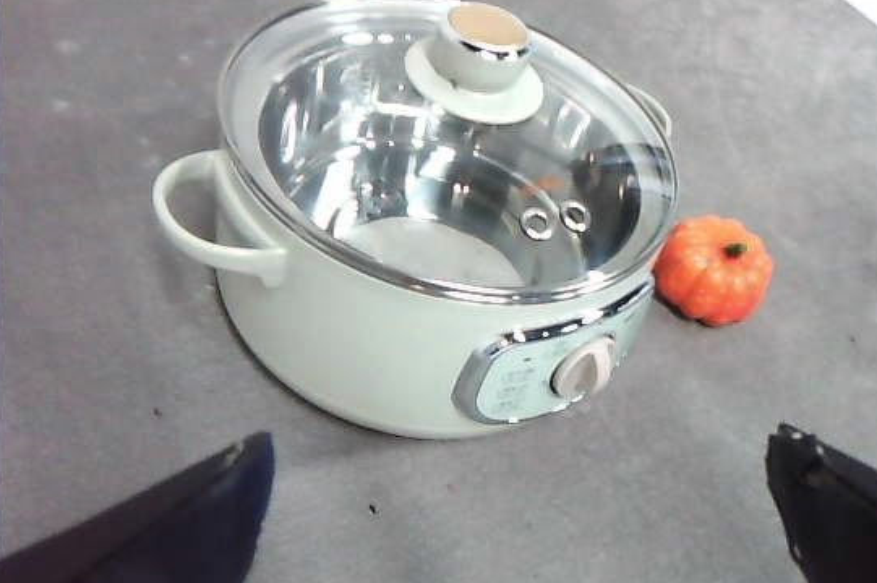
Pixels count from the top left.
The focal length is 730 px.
Using the lid seen at (503, 190) as the anchor, say whether the pumpkin seen at (712, 269) is right or left of it in the image. right
The pot seen at (441, 190) left of gripper? yes
